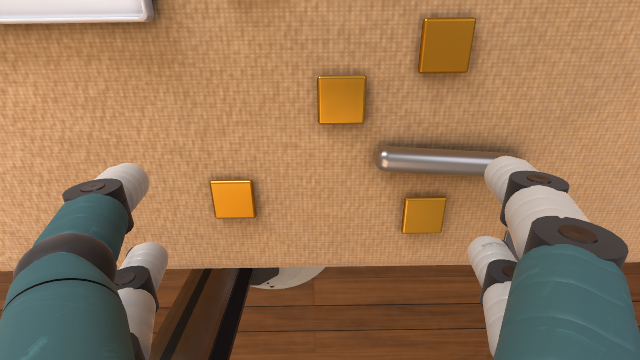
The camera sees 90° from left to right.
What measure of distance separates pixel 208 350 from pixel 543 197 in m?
0.69

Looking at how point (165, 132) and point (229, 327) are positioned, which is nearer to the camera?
point (165, 132)

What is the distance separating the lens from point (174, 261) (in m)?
0.33

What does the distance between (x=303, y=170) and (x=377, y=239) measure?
0.10m

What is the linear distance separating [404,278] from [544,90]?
1.10 metres

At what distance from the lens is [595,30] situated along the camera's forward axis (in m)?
0.25

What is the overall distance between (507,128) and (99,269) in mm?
302

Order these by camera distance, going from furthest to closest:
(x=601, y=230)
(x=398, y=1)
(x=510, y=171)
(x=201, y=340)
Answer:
1. (x=201, y=340)
2. (x=398, y=1)
3. (x=510, y=171)
4. (x=601, y=230)

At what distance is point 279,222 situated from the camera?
0.31 metres

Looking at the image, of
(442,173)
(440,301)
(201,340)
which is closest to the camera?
(442,173)

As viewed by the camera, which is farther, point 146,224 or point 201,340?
point 201,340

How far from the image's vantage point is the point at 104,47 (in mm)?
250

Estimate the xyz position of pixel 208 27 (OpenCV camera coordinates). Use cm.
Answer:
(-8.5, -11.6, 24.5)

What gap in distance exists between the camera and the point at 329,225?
316mm

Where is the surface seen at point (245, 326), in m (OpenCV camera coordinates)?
(-0.314, 0.618, 1.354)

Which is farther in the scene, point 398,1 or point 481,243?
point 398,1

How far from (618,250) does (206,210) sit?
0.30 meters

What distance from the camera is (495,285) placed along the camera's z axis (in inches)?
4.45

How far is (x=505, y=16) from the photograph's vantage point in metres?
0.24

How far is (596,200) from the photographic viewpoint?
1.005 feet

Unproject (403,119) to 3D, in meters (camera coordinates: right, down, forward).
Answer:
(0.071, -0.052, 0.274)

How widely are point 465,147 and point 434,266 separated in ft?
3.48

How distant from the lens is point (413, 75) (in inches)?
10.22
